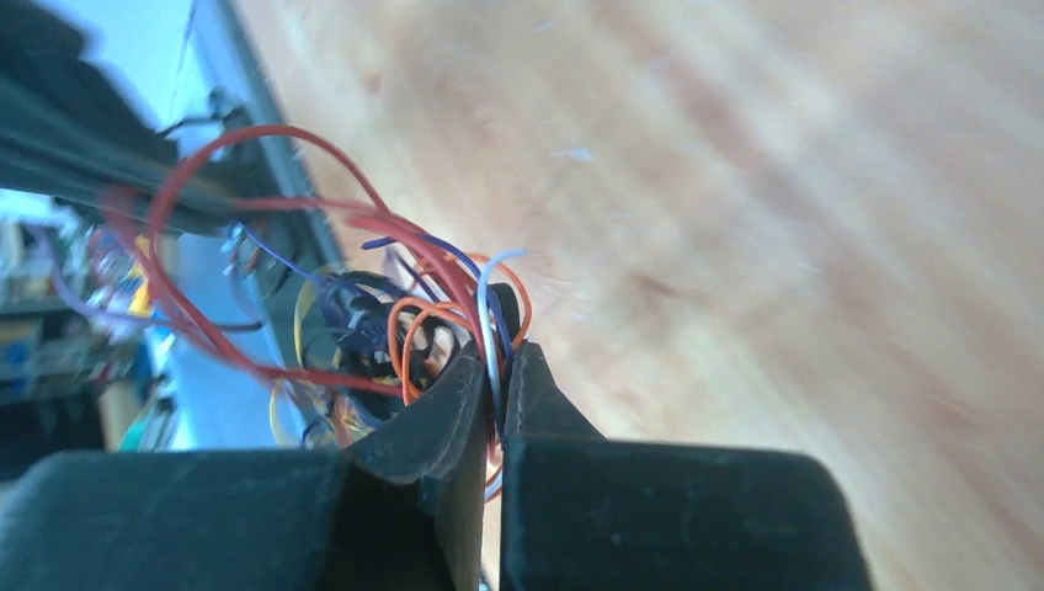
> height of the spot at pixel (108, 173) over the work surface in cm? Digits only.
17.6
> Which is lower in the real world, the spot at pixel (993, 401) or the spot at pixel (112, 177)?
spot at pixel (993, 401)
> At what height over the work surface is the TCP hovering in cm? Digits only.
10.7
